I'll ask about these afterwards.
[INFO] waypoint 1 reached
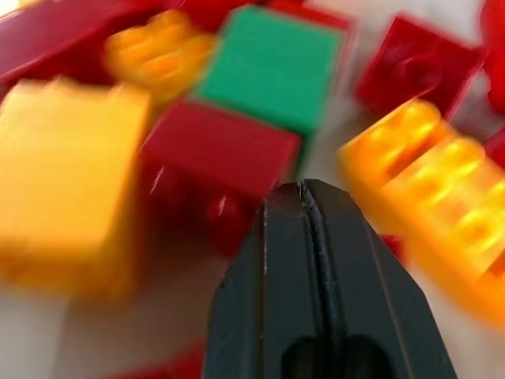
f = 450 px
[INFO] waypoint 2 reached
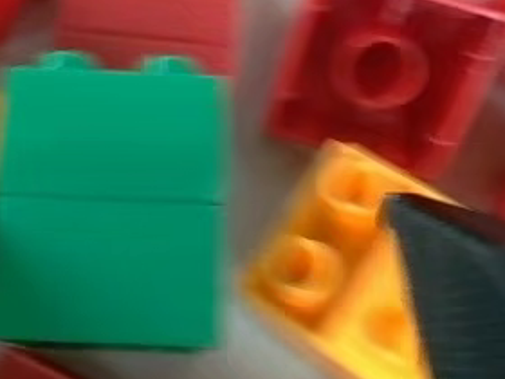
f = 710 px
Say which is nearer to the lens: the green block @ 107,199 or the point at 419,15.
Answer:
The green block @ 107,199 is the nearer one.
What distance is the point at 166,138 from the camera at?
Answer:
I'd say 9.9 cm.
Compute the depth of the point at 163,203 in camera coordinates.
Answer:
Depth: 9.7 cm.
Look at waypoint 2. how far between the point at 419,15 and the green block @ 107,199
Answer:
Around 5.9 cm.
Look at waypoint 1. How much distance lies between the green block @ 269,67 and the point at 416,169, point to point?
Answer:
The distance is about 4.7 cm.
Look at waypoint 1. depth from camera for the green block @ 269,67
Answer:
Close to 11.4 cm.
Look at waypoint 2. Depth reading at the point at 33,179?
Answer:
It's 9.6 cm away.
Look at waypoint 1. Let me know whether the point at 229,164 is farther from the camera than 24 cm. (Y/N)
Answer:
N
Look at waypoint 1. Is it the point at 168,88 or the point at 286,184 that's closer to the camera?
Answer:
The point at 286,184 is closer.
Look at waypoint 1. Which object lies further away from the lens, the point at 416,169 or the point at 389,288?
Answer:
The point at 416,169 is farther.
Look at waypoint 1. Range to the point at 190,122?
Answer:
Roughly 10.2 cm.
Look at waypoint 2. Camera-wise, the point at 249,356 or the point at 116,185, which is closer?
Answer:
The point at 116,185 is the nearer one.
